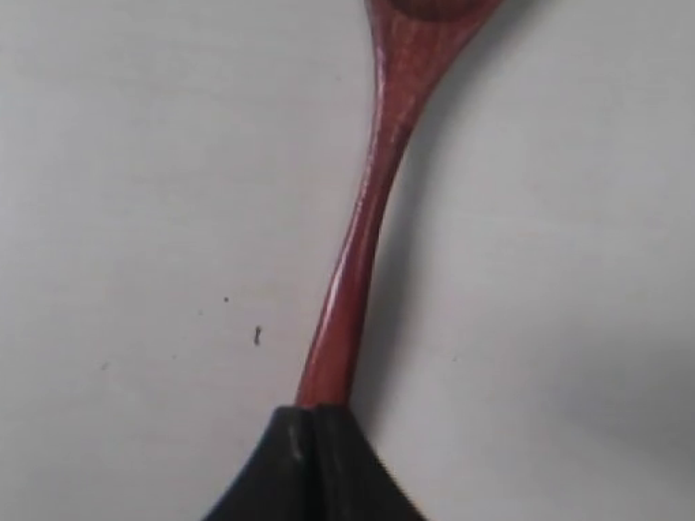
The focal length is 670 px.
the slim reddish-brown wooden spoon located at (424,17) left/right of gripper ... Right.
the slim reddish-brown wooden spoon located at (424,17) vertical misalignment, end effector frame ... 7.3 centimetres up.
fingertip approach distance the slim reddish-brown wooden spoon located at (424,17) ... 6.2 centimetres.
